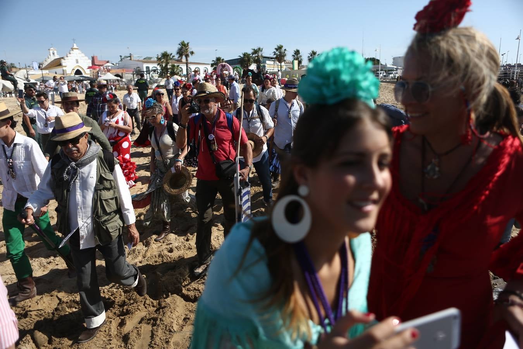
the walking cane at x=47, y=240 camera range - 3.62 m
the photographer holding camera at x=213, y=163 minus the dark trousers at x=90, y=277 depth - 0.61 m
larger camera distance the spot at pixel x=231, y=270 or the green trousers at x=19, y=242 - the green trousers at x=19, y=242
